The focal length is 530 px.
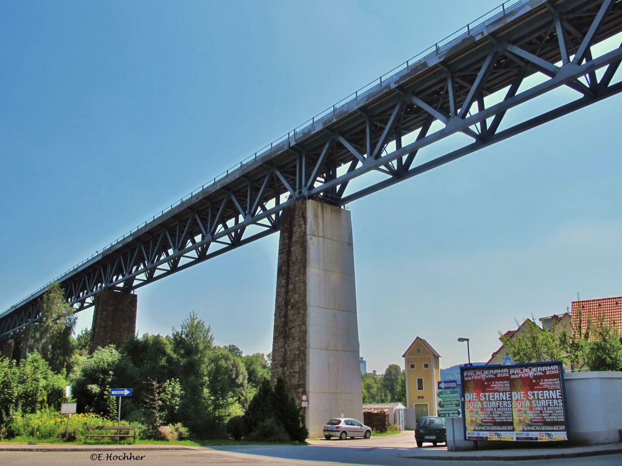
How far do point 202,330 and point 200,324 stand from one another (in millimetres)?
360

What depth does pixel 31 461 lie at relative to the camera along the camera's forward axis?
554 inches

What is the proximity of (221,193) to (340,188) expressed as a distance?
9521 millimetres

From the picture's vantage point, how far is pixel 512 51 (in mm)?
20324

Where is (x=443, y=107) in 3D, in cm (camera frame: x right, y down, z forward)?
(674, -640, 2674)

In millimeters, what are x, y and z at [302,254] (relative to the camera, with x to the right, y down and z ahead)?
(-426, 1106, 27427)

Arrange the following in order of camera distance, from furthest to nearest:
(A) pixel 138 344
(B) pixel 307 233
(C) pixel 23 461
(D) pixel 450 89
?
(A) pixel 138 344, (B) pixel 307 233, (D) pixel 450 89, (C) pixel 23 461

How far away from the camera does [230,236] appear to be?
3711 centimetres

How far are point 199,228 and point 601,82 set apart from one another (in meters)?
30.8

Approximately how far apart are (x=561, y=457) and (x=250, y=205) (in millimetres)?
23417

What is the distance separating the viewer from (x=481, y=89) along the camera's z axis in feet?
71.3

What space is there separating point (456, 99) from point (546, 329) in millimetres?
19344

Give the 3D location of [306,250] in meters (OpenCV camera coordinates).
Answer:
(-0.25, 0.90, 27.28)

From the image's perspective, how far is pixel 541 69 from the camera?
19941 mm

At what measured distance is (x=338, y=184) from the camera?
2750 centimetres

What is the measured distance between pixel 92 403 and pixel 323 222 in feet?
53.1

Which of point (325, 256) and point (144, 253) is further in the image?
point (144, 253)

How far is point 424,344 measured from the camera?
6142 centimetres

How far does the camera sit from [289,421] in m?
23.8

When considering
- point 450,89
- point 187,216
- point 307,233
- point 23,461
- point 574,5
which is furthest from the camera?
point 187,216

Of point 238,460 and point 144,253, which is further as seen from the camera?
point 144,253

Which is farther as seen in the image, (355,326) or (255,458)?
(355,326)

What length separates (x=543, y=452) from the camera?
14.6 m
